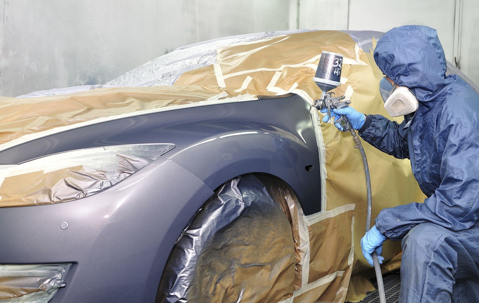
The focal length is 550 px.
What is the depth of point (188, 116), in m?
1.901
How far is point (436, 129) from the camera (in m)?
2.059
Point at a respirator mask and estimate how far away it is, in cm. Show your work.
Pixel: (397, 99)
Opposite edges: (379, 83), (414, 112)
Apparent size = sqrt((414 - 379)^2 + (112 - 83)^2) = 45 px
Physical size ≈ 17.0 cm
Depth = focal length * physical size / apparent size = 550 * 17.0 / 45 = 207.8 cm
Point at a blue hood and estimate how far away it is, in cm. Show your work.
Pixel: (414, 62)
Opposite edges: (389, 31), (441, 98)
Apparent size = sqrt((441 - 389)^2 + (98 - 31)^2) = 85 px
Physical size ≈ 31.7 cm
Depth = focal length * physical size / apparent size = 550 * 31.7 / 85 = 205.1 cm
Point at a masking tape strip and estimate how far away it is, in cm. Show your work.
Pixel: (321, 154)
Opposite edges: (313, 108), (325, 209)
Apparent size = sqrt((325 - 313)^2 + (209 - 108)^2) = 102 px
Physical size ≈ 41.1 cm
Depth = focal length * physical size / apparent size = 550 * 41.1 / 102 = 221.6 cm
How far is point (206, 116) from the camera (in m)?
1.935
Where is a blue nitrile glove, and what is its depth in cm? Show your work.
Pixel: (349, 114)
Opposite edges: (321, 112), (365, 120)
Apparent size = sqrt((365 - 321)^2 + (120 - 112)^2) = 45 px
Physical size ≈ 19.2 cm
Depth = focal length * physical size / apparent size = 550 * 19.2 / 45 = 234.7 cm
